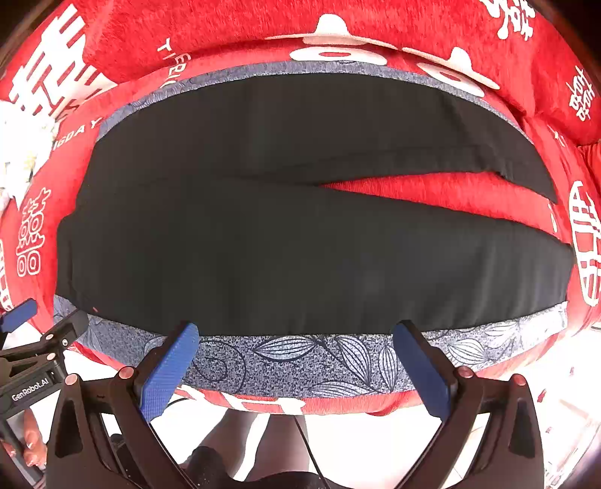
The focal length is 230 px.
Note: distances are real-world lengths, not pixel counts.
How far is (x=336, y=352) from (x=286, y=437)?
1.146 feet

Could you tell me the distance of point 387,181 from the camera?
186 millimetres

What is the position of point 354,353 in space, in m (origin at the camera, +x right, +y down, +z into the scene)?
(0.048, 0.078, 0.171)

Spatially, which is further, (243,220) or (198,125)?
(198,125)

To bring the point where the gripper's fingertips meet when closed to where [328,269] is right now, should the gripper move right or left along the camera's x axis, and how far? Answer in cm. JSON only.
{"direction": "right", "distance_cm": 2.3}

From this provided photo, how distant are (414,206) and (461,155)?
0.104 m

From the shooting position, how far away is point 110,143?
0.215 m

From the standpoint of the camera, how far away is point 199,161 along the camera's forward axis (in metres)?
0.190

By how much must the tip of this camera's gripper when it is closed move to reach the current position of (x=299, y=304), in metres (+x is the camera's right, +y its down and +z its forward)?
(0.003, -0.001, 0.041)

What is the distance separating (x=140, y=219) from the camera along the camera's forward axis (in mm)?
174

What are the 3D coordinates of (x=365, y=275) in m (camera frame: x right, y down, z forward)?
(0.052, 0.015, 0.166)

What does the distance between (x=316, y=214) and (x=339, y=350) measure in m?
0.106

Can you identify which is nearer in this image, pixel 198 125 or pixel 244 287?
pixel 244 287

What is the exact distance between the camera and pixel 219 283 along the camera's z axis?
0.546ft

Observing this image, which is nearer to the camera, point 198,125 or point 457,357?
point 457,357

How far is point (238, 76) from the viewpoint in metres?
0.213

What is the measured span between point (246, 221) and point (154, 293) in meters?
0.102

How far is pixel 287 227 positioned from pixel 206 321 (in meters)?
0.098

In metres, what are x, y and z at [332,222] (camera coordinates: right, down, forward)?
(0.027, -0.023, 0.159)

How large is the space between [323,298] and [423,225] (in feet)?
0.319

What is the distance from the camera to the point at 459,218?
0.529 feet

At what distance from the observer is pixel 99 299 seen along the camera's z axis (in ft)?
0.591

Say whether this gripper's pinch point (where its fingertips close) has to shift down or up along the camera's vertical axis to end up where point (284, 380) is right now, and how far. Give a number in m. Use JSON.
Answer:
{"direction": "down", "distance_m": 0.066}

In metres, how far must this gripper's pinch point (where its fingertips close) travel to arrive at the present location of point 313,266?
0.048

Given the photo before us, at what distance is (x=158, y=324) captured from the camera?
6.72 inches
